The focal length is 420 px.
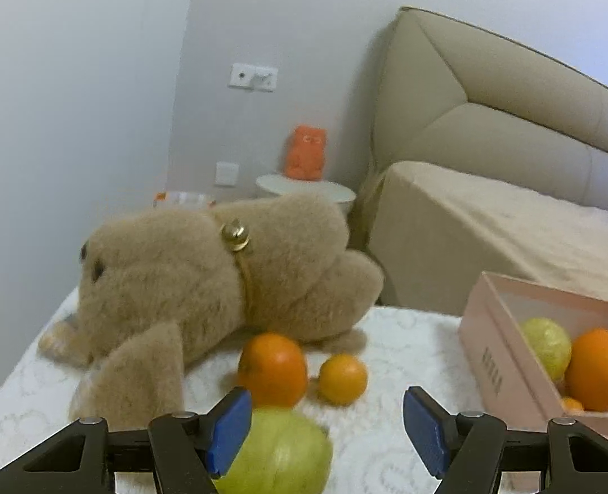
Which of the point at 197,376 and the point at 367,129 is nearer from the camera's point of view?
the point at 197,376

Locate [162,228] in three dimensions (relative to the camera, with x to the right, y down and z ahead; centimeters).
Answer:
(-8.4, -1.2, 24.2)

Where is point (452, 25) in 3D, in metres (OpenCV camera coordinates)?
(0.511, -0.809, 1.289)

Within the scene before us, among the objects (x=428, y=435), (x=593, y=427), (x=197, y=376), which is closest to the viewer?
(x=428, y=435)

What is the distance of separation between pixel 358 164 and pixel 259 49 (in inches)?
22.92

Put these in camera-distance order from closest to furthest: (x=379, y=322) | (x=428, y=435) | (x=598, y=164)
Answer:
1. (x=428, y=435)
2. (x=379, y=322)
3. (x=598, y=164)

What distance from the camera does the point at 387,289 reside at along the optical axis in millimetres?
1240

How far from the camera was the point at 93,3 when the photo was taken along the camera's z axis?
0.643 m

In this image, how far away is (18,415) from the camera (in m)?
0.201

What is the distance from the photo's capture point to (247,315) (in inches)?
11.36

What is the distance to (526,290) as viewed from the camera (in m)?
0.365

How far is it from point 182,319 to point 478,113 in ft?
4.699

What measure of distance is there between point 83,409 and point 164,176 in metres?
1.469

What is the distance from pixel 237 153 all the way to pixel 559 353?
143.8 centimetres

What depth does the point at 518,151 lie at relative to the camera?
54.90 inches

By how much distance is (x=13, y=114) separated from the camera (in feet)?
1.608

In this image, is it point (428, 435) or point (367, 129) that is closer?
point (428, 435)

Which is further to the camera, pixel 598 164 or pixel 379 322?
pixel 598 164

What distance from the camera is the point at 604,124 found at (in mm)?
1382

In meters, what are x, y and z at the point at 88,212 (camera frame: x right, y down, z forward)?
(-0.485, -0.088, 0.861)

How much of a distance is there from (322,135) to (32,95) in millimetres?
1123

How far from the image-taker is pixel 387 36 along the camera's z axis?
1.416 m

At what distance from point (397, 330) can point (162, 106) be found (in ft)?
4.086
